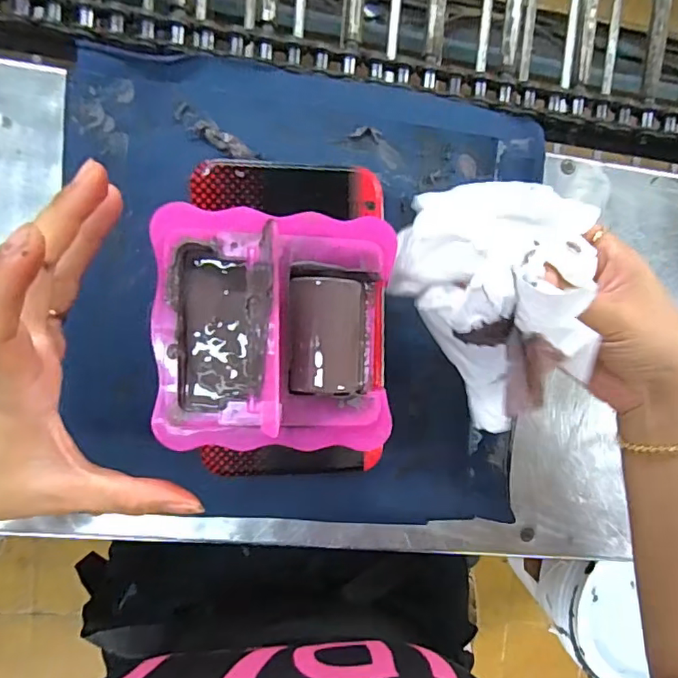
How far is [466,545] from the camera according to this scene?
38.3cm

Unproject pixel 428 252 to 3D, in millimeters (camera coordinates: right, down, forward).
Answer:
(52, -46, 301)

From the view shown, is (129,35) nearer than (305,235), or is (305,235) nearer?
(305,235)

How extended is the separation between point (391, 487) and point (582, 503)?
0.159m

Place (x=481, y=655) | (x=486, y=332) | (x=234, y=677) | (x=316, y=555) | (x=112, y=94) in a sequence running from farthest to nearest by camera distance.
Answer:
(x=481, y=655), (x=316, y=555), (x=112, y=94), (x=486, y=332), (x=234, y=677)

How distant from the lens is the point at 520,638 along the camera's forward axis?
114.7cm

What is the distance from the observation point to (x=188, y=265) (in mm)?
252

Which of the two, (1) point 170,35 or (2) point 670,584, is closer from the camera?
(2) point 670,584

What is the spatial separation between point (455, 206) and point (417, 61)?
0.164m

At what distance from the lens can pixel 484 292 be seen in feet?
0.911

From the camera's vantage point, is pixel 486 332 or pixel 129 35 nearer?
pixel 486 332

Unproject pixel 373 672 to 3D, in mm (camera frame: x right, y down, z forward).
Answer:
(17, 155, 234)

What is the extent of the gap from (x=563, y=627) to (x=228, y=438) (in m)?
0.818

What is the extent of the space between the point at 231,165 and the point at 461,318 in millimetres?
140

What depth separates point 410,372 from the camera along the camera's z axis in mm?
368

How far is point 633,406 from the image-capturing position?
28.6cm

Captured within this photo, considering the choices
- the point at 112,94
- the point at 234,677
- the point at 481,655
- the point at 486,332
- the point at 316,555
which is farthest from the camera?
the point at 481,655

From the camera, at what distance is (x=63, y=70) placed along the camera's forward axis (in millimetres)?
365

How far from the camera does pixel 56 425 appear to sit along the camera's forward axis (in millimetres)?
236

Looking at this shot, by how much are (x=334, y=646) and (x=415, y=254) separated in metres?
0.211

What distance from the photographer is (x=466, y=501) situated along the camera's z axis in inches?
14.40

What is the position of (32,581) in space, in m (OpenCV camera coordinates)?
(-0.603, 0.490, 1.102)

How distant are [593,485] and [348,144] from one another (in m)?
0.307
